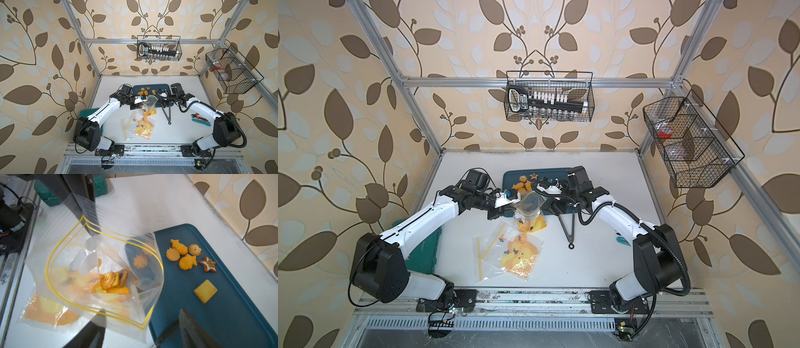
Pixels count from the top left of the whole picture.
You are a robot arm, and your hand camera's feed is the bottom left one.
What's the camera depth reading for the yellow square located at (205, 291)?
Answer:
0.251m
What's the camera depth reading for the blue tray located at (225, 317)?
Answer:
0.239m
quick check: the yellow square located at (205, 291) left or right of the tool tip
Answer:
right
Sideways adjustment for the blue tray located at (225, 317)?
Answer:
0.206m right
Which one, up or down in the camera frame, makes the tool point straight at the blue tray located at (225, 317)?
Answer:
down
